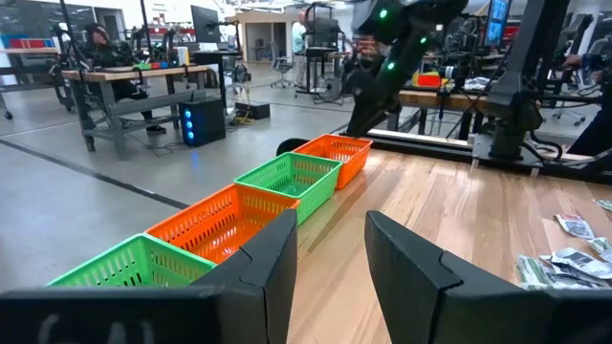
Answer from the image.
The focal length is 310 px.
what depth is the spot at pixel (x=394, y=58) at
about 19.5 inches
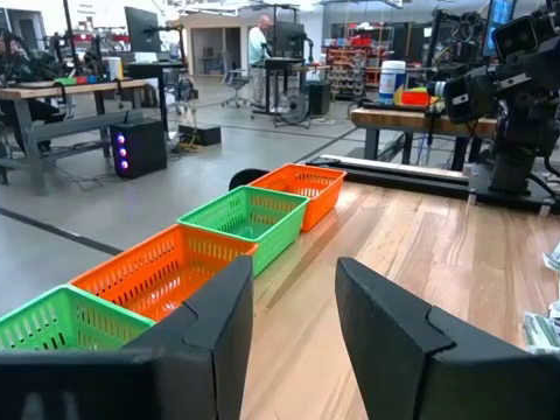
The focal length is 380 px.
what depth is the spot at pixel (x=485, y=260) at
about 19.1 inches
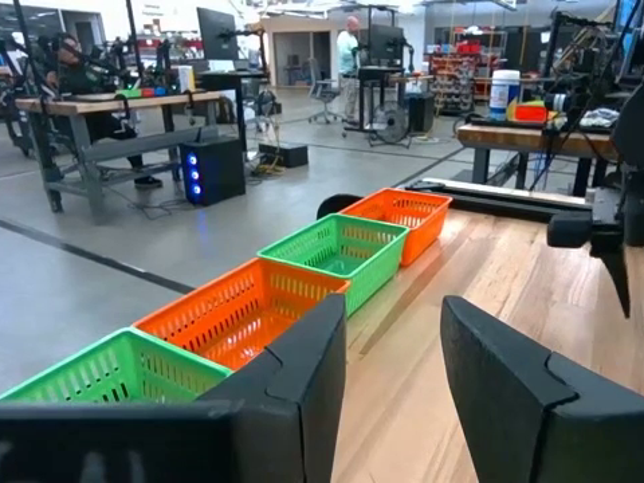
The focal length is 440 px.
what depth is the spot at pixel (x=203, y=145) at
about 132.8 inches
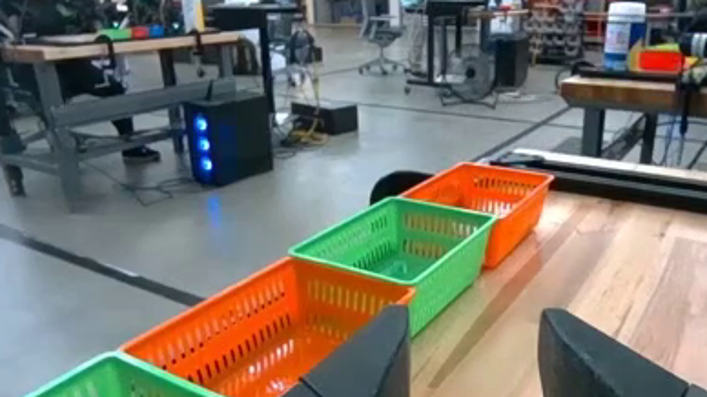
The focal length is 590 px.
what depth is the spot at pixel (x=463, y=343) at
about 16.7 inches
